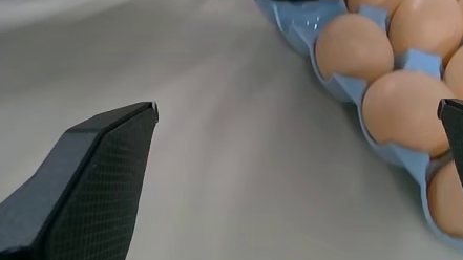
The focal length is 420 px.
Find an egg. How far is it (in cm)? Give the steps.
Location: (401, 102)
Edges: (400, 145), (416, 71)
Size in pixels = √((416 − 400)² + (145 − 71)²) = 76 px
True size ≈ 3.7 cm
Depth = focal length × true size / size in pixels = 420 × 3.7 / 76 = 20.4 cm
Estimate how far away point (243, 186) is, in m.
0.196
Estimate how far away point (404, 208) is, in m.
0.194
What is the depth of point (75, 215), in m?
0.061
